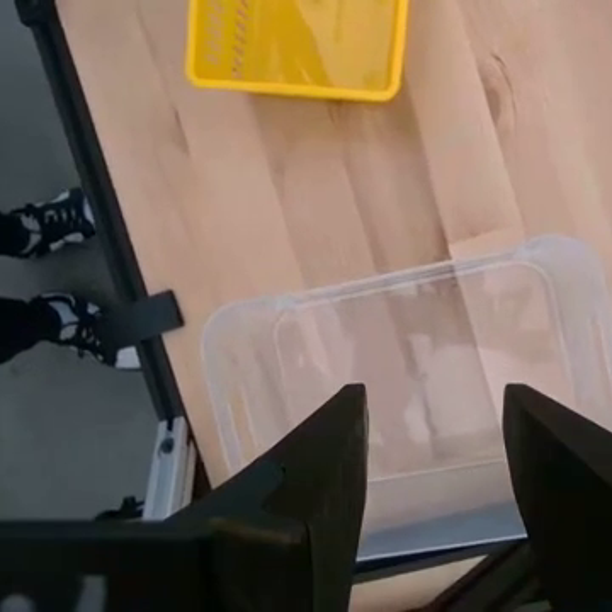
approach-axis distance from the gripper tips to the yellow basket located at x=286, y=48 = 0.275 m
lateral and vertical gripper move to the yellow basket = left: 0.074 m, then up: 0.087 m
